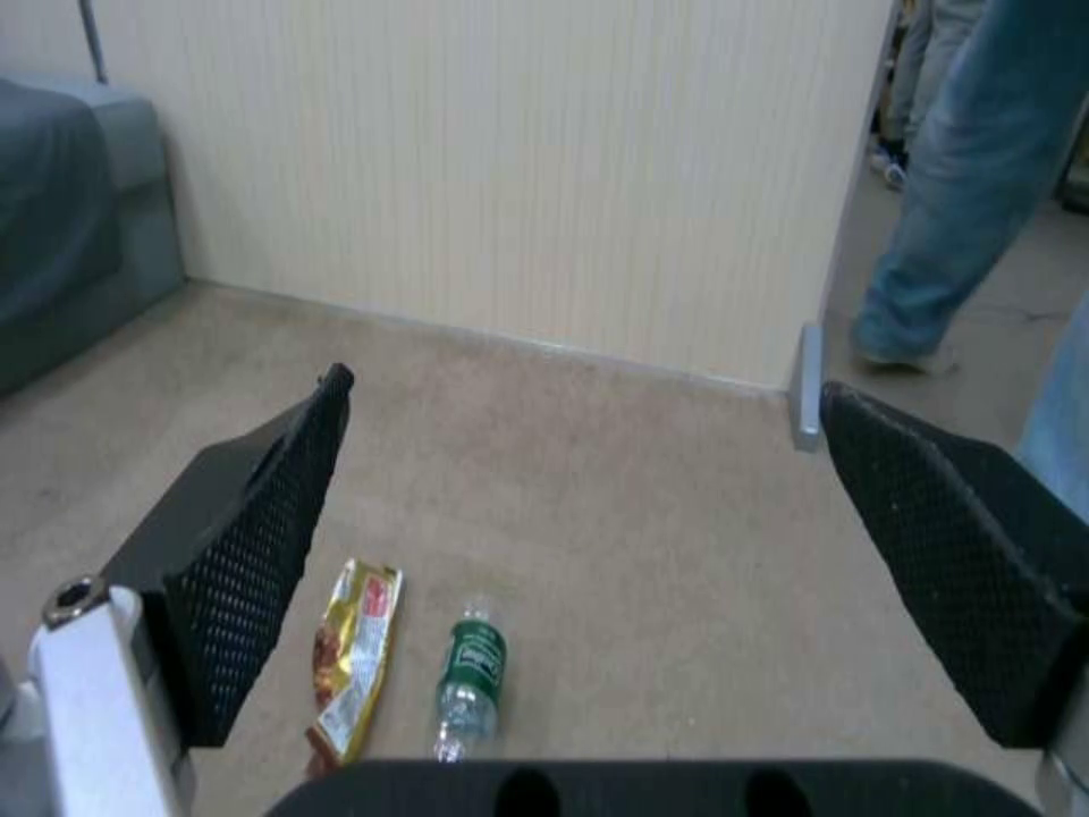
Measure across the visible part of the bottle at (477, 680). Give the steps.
Real size ~ 5.4 cm
Opposite edges: (442, 676), (501, 684)
Apparent size = sqrt((501 - 442)**2 + (684 - 676)**2) = 60 px
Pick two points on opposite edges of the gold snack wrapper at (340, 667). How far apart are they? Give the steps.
Real size ~ 7.0 cm
Opposite edges: (313, 662), (384, 676)
Apparent size = sqrt((384 - 313)**2 + (676 - 662)**2) = 72 px
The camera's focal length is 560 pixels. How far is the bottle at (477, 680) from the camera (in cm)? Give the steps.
Depth = focal length * real size / apparent size = 560 * 5.4 / 60 = 50.4 cm
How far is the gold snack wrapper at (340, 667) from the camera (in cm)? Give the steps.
Depth = focal length * real size / apparent size = 560 * 7.0 / 72 = 54.4 cm
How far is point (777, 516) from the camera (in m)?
0.79
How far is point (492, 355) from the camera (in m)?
1.06
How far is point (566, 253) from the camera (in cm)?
101.4
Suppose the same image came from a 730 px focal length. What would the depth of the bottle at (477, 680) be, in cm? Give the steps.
Depth = focal length * real size / apparent size = 730 * 5.4 / 60 = 65.7 cm
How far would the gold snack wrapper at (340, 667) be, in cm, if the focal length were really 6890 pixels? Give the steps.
Depth = focal length * real size / apparent size = 6890 * 7.0 / 72 = 669.9 cm
